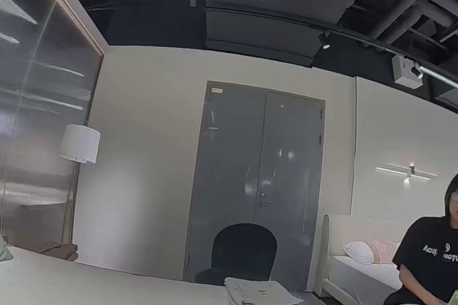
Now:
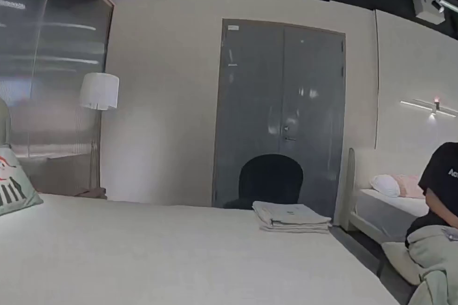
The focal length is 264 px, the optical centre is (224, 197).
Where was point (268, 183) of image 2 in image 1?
[242, 253]
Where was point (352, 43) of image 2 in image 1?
[332, 110]
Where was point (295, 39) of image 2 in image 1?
[276, 105]
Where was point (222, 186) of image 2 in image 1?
[196, 249]
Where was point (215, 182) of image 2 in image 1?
[188, 244]
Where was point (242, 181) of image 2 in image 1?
[215, 249]
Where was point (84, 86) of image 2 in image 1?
[65, 136]
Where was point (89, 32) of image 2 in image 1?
[77, 78]
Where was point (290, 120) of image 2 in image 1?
[266, 183]
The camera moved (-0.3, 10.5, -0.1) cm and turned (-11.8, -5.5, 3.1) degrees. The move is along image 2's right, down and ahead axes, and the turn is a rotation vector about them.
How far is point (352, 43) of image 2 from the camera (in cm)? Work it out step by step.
In image 1: (332, 110)
Lens distortion: too large to triangulate
Estimated depth ≈ 259.7 cm
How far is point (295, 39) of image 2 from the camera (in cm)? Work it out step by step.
In image 1: (276, 105)
Lens distortion: too large to triangulate
Estimated depth ≈ 264.0 cm
